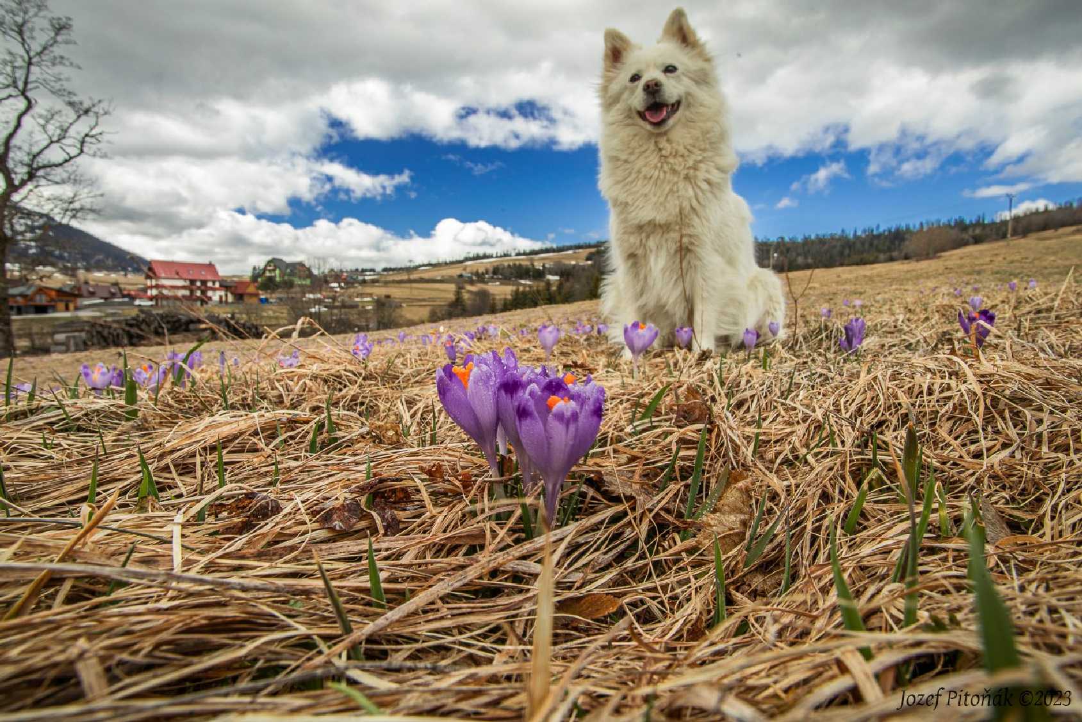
Input: Estimate the camera's range to the purple crocus flower @ (557, 430). No need to be exact.
Output: The depth at the purple crocus flower @ (557, 430) is 338 millimeters.
Input: Hey, how wide's the green shoot @ (844, 593)? No need to be exact.
Output: In reality, the green shoot @ (844, 593) is 6 millimeters wide.
Input: what depth is the green grass blade @ (990, 606) at
No need to be exact.
Output: The photo places the green grass blade @ (990, 606) at a depth of 219 millimeters.
Input: Seen from the camera, which is farther off, the white fluffy dog @ (676, 196) or the green shoot @ (844, 593)?
Output: Between the green shoot @ (844, 593) and the white fluffy dog @ (676, 196), the one that lies farther from the camera is the white fluffy dog.
